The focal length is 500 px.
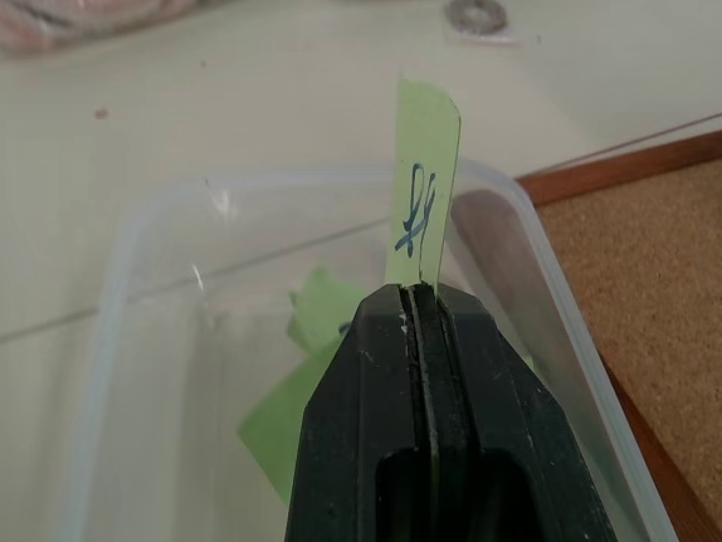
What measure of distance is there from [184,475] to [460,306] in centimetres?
13.0

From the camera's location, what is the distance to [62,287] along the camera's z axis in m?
0.21

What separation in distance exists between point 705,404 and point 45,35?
15.93 inches

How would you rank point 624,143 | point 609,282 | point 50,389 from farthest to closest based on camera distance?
point 624,143 > point 609,282 > point 50,389

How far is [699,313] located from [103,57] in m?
0.37

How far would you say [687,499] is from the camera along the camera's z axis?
0.17 meters

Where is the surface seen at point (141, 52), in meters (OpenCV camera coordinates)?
(-0.145, -0.145, 0.322)

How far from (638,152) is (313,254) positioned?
19.5 centimetres

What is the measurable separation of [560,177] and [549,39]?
0.16 metres

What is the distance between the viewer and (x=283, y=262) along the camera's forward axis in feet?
0.73

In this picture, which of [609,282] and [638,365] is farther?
[609,282]

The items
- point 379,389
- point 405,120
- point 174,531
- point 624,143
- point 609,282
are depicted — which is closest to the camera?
point 379,389

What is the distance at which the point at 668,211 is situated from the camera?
25.4cm

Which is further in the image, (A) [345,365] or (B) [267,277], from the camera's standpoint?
(B) [267,277]

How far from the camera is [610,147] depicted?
28.2 centimetres

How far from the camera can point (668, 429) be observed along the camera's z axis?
0.601 feet

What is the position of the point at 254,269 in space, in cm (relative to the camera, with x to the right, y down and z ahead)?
(-4.7, -0.1, 21.9)

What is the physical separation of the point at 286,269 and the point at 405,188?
0.12 meters

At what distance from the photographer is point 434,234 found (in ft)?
0.33

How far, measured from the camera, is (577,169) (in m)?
0.26

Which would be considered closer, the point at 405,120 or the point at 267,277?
the point at 405,120

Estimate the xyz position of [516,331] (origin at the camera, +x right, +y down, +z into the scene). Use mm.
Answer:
(65, 25, 207)

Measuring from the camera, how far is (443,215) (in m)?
0.10
